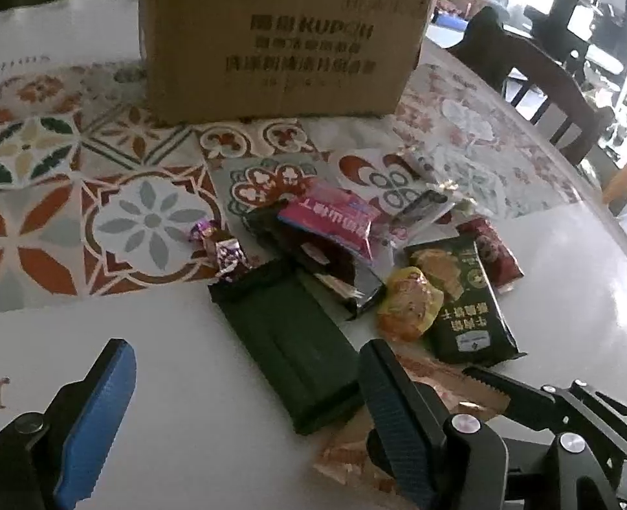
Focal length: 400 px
1. What is the distance between the camera and pixel (147, 9)?
Options: 5 inches | 8 inches
8 inches
2. What is the distance between the camera and pixel (102, 82)?
Options: 2 inches | 12 inches | 6 inches | 3 inches
12 inches
3. What is the distance between the camera and pixel (15, 218)?
Options: 4 inches | 8 inches
8 inches
4. What is the distance between the camera and pixel (197, 48)?
Options: 18 inches | 10 inches
10 inches
5. What is the distance between the camera and pixel (219, 30)?
Options: 18 inches | 68 inches | 9 inches | 35 inches
9 inches
6. What is the distance between the camera and pixel (151, 85)?
Options: 5 inches | 10 inches
10 inches
